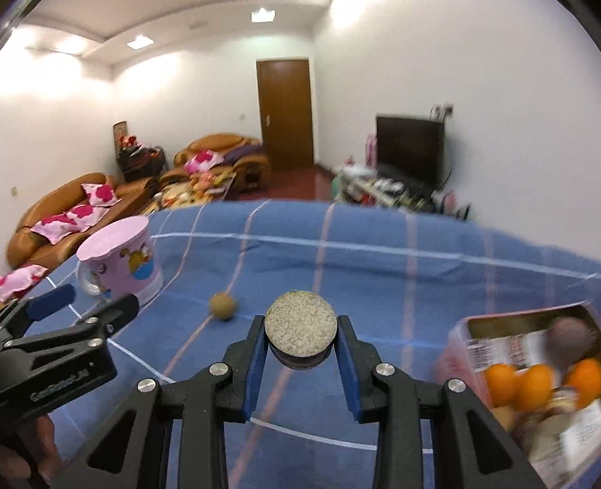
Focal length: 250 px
Query: Checking: how far is the point at (455,216) from my camera right now? Use a full sentence.
Result: From the viewpoint of this photo, the point at (455,216) is 106.9cm away.
Query: Please tell me the depth of the point at (343,279) as seen from the camera. Use a full sentence.
Result: From the lens, the point at (343,279) is about 22.9cm away.
Query: Which sits closer to the camera, the small round tan-brown fruit located at (222,305) or the point at (227,56), in this frame? Use a full sentence.
Result: Of the small round tan-brown fruit located at (222,305) and the point at (227,56), the lower depth value goes to the small round tan-brown fruit located at (222,305).
Query: Not the pixel distance, the real one: how far is the point at (398,411) from the small round tan-brown fruit located at (222,305)? Use a full sentence.
Result: The Euclidean distance from the point at (398,411) to the small round tan-brown fruit located at (222,305) measures 18.6cm.
Query: Which is farther from the spot the photo was taken from, the point at (398,411) or the point at (464,283)? Use a full sentence.
Result: As for the point at (398,411) and the point at (464,283), the farther away is the point at (464,283).
Query: Which is closest to the camera between the point at (119,219) and the point at (484,265)? Use a full sentence.
Result: Weighing the point at (119,219) against the point at (484,265) for camera distance, the nearer is the point at (484,265).
